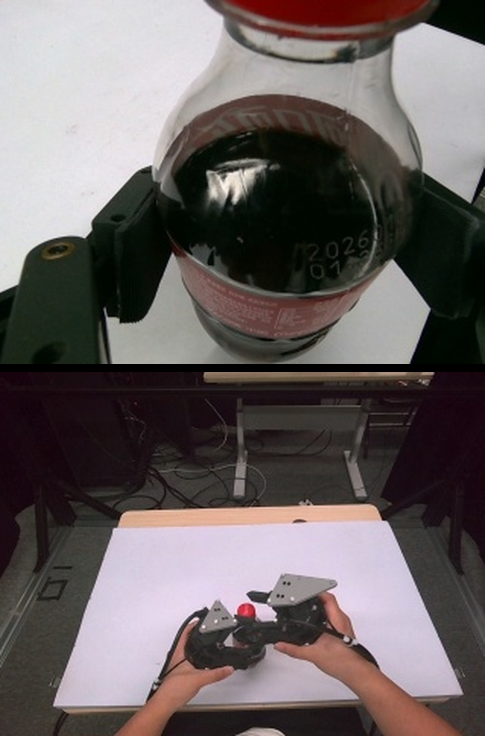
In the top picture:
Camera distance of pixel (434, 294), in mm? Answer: Close to 83 millimetres.
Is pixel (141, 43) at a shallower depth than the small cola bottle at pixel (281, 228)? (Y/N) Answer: N.
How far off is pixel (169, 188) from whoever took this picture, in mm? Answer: I'd say 79 millimetres.
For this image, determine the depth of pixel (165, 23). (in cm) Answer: Estimated at 36.2 centimetres.
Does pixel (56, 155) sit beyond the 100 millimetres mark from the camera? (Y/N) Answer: Y.
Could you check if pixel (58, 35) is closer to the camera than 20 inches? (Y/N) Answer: Y.
